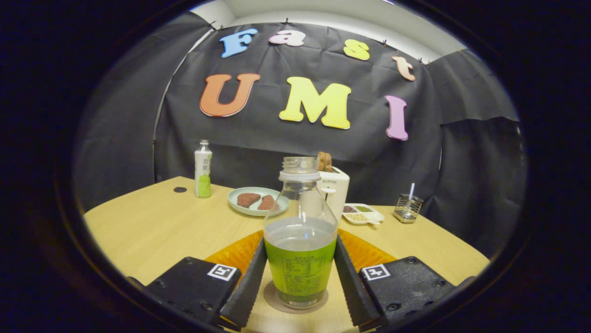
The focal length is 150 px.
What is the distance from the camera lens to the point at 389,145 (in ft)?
2.311

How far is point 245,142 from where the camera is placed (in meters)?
0.685

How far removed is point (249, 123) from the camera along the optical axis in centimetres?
68.0

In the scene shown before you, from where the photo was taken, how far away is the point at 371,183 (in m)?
0.722

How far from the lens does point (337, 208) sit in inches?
14.98

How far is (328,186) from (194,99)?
0.860 m

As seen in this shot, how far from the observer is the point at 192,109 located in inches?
25.13

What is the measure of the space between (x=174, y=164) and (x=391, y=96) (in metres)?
1.327

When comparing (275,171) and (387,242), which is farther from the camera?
(275,171)

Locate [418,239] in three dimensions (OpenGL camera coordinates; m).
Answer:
(0.378, -0.258, -0.299)

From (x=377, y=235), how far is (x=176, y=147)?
1008 mm

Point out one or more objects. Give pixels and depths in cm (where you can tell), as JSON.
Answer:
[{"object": "pale plate", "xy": [241, 208], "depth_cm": 39.1}, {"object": "white-and-green bottle", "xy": [203, 170], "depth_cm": 45.1}, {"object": "white toaster", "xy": [337, 189], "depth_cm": 37.4}, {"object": "glass holder", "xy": [407, 208]}, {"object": "uncapped clear bottle", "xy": [300, 243]}, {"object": "small black disc", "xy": [180, 189], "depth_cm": 47.7}]

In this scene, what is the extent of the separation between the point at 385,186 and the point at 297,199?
0.792 m

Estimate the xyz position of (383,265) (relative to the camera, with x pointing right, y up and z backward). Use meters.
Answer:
(0.051, -0.067, -0.059)

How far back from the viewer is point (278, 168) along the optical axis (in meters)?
0.701

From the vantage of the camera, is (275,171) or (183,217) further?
(275,171)

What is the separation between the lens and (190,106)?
0.633 metres

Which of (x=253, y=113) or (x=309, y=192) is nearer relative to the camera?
(x=309, y=192)
